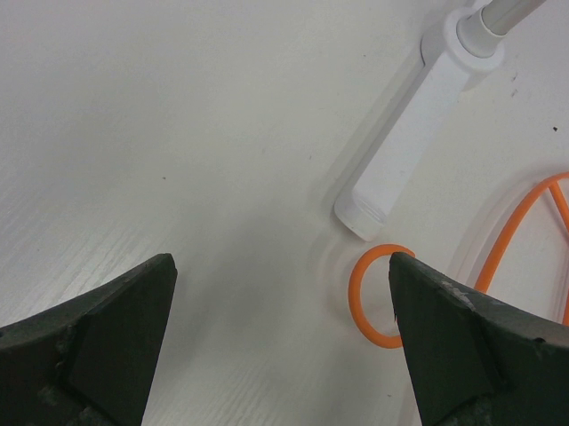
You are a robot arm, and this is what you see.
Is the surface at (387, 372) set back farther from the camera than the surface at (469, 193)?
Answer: no
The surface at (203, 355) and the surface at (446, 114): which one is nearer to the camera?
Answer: surface at (203, 355)
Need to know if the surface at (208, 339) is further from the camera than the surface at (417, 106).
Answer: no
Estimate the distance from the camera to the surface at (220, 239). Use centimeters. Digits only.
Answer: 22.2
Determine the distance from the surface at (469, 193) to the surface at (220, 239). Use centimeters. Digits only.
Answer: 18.9
